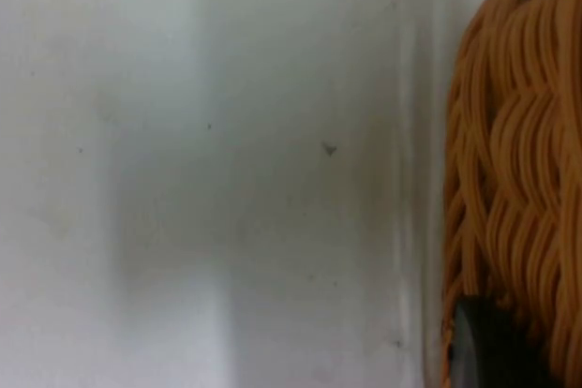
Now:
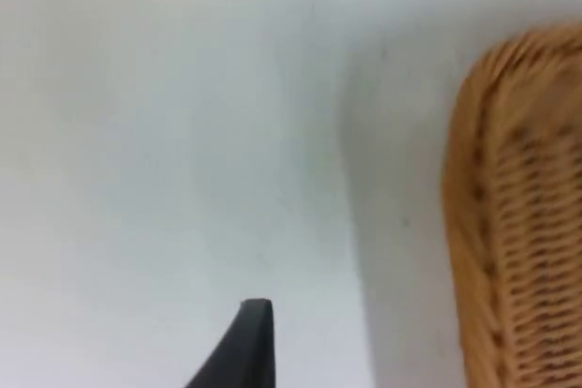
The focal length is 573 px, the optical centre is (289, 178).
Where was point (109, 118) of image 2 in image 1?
out of view
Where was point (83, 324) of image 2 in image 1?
out of view
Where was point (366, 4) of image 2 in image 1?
out of view
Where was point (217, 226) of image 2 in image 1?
out of view
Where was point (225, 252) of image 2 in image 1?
out of view
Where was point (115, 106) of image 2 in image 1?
out of view
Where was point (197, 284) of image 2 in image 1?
out of view
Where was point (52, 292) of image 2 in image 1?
out of view
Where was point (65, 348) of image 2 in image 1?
out of view
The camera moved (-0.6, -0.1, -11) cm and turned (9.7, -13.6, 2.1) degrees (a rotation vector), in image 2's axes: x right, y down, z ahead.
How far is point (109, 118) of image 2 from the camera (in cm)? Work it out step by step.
Match in image 1: out of view, so can't triangulate
Estimated depth ≈ 22.3 cm
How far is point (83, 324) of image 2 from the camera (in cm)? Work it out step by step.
Match in image 1: out of view, so can't triangulate
Estimated depth ≈ 22.3 cm
